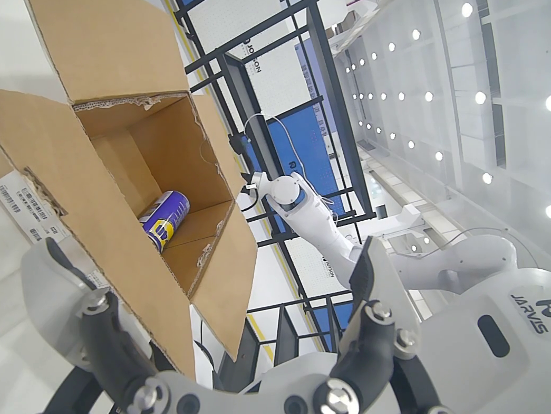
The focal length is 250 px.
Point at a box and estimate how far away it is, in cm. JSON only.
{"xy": [105, 35], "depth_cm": 25.7}
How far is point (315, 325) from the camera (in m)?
3.671
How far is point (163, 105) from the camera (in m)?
0.451
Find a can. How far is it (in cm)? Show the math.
Pixel: (164, 216)
Edge pixels: (149, 208), (178, 228)
Span in pixels = sqrt((178 - 149)**2 + (228 - 208)**2) = 35 px
Actual span ~ 6.1 cm
Depth = focal length * actual span / span in pixels = 250 * 6.1 / 35 = 43.6 cm
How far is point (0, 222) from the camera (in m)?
0.269
